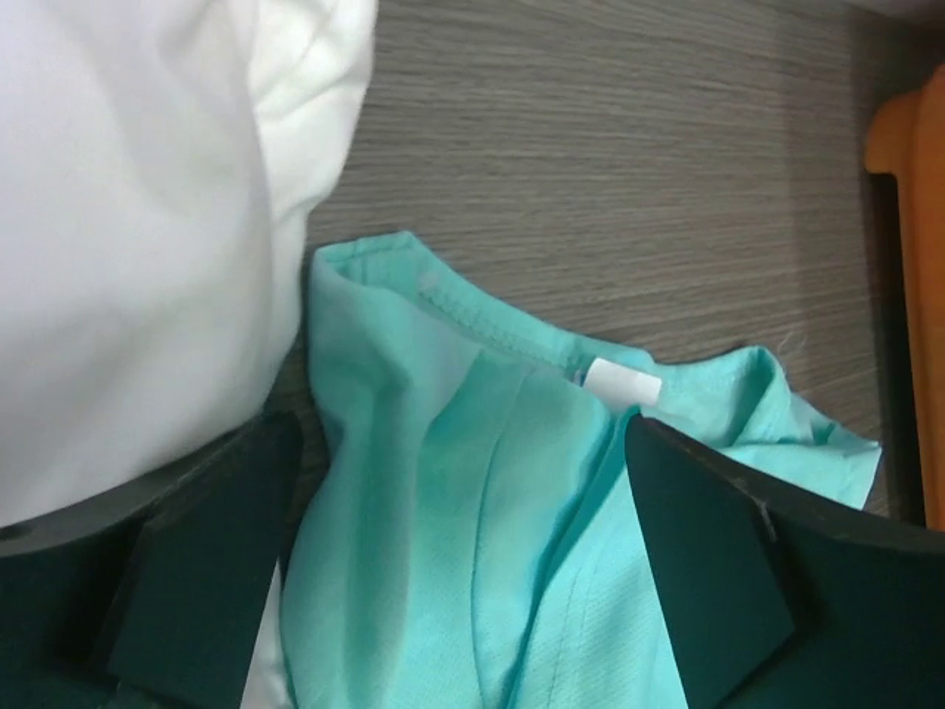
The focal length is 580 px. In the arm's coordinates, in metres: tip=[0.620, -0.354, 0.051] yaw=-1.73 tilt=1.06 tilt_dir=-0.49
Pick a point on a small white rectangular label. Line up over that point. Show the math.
Small white rectangular label: pixel (625, 387)
Spot straight below the gripper: (440, 427)
Offset right in the image ≈ 0.074 m
Offset up in the image ≈ 0.013 m
Image right, in the arm's axes = (cos(yaw), sin(yaw)) = (cos(-1.73), sin(-1.73)) = (-0.159, -0.987)
Image up, in the arm's axes = (-sin(yaw), cos(yaw)) = (0.987, -0.159)
Move = offset right * image right + offset up * image up = 0.074 * (-0.159, -0.987) + 0.013 * (0.987, -0.159) = (0.001, -0.075) m
New position = tip + move = (0.620, -0.354) + (0.001, -0.075) = (0.621, -0.429) m
Distance to move = sqrt(0.001^2 + (-0.075)^2) = 0.075 m
Lined up to begin with (within 0.02 m)? 0.075 >= 0.02, so no
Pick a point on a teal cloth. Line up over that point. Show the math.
Teal cloth: pixel (470, 569)
Spot straight below the gripper: (440, 427)
Offset right in the image ≈ 0.008 m
Offset up in the image ≈ -0.038 m
Image right, in the arm's axes = (cos(yaw), sin(yaw)) = (cos(-1.73), sin(-1.73)) = (-0.159, -0.987)
Image up, in the arm's axes = (-sin(yaw), cos(yaw)) = (0.987, -0.159)
Move = offset right * image right + offset up * image up = 0.008 * (-0.159, -0.987) + (-0.038) * (0.987, -0.159) = (-0.039, -0.002) m
New position = tip + move = (0.620, -0.354) + (-0.039, -0.002) = (0.581, -0.356) m
Distance to move = sqrt((-0.039)^2 + (-0.002)^2) = 0.039 m
Lined up to begin with (within 0.02 m)? 0.039 >= 0.02, so no
